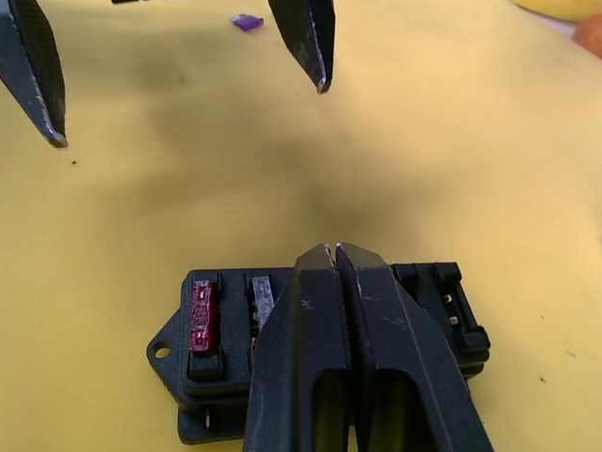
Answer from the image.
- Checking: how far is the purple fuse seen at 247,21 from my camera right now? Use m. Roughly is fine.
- Looks like 0.24 m.
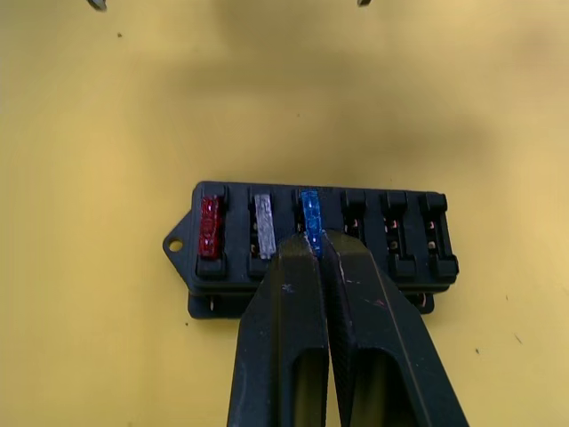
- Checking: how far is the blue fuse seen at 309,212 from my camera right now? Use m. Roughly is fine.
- Looks like 0.11 m.
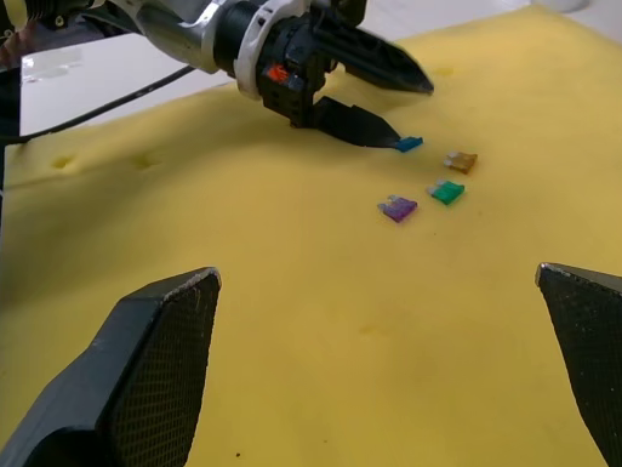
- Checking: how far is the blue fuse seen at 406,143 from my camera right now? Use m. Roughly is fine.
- Looks like 0.33 m.
